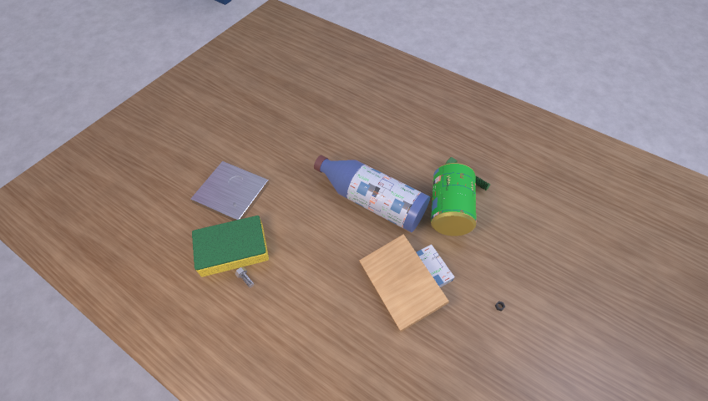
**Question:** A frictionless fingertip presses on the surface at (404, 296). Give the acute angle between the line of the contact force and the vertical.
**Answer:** 13 deg.

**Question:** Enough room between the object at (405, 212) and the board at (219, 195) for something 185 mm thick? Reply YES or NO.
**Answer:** NO.

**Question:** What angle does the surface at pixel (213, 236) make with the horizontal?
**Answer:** 0 deg.

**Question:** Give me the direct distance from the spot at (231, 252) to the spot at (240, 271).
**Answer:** 34 mm.

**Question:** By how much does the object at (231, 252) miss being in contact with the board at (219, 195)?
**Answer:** 12 mm.

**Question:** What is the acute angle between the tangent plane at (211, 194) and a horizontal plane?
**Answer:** 0 deg.

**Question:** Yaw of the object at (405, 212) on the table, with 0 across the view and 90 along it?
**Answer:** 32 deg.

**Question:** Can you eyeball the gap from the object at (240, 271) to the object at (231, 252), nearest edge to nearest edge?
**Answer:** 4 mm.

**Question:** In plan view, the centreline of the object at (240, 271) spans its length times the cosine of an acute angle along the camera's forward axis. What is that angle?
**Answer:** 42 deg.

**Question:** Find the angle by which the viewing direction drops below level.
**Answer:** 56 deg.

